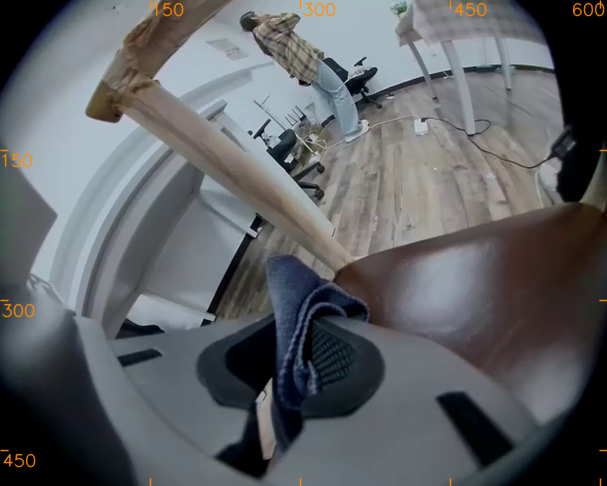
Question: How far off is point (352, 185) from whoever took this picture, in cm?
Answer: Depth: 86.4 cm.

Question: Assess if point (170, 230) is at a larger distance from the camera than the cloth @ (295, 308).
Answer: yes

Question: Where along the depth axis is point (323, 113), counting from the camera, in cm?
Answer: Approximately 204.4 cm.

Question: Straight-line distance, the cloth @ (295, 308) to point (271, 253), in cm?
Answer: It comes to 101.3 cm.

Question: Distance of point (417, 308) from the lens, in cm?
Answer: Roughly 8.5 cm.

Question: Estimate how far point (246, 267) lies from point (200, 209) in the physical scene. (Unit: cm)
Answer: roughly 67.0 cm

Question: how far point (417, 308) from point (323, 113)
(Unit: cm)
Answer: Close to 311.9 cm.

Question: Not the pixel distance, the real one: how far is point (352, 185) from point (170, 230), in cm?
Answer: About 142.5 cm.

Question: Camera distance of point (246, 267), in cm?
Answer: It's 124.8 cm away.

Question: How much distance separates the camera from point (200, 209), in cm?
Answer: About 112.4 cm from the camera.

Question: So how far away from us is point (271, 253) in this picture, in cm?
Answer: 108.5 cm from the camera.

